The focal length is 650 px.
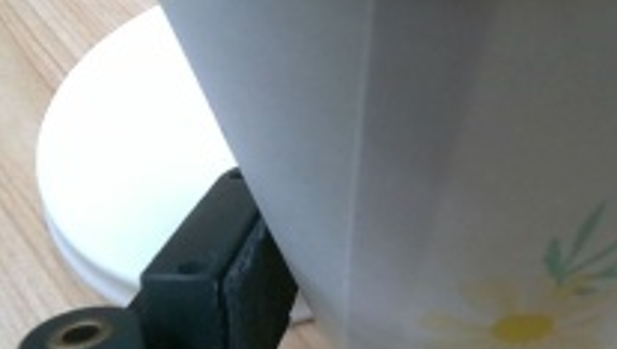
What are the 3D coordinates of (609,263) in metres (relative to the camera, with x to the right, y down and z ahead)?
(0.027, 0.008, 0.056)

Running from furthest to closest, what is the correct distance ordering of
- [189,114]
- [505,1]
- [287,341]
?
[189,114]
[287,341]
[505,1]

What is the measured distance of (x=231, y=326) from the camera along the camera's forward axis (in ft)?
0.24

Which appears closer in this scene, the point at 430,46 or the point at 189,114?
the point at 430,46

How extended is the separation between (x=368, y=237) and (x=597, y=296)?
0.02 meters

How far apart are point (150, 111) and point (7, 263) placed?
0.145 ft

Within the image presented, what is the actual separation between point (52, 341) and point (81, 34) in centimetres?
14.7

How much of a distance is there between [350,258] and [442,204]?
1.4 cm

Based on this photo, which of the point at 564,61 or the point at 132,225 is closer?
the point at 564,61

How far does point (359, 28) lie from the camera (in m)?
0.04

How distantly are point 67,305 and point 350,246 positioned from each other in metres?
0.10

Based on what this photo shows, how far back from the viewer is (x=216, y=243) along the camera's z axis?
0.254 feet

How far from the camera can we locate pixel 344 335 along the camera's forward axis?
0.08m

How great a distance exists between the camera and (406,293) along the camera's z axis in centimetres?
6.2

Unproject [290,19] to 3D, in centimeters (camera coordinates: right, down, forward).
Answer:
(-0.1, -1.0, 4.3)

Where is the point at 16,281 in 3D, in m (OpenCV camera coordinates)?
(-0.060, 0.023, 0.151)

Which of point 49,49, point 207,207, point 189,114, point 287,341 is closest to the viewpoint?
point 207,207

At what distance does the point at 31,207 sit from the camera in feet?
0.53

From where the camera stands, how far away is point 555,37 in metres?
0.04

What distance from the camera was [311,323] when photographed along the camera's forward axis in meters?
0.13

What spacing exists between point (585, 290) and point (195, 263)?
0.135 ft

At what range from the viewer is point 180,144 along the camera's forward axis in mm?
152

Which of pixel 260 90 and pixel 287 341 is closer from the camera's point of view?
pixel 260 90
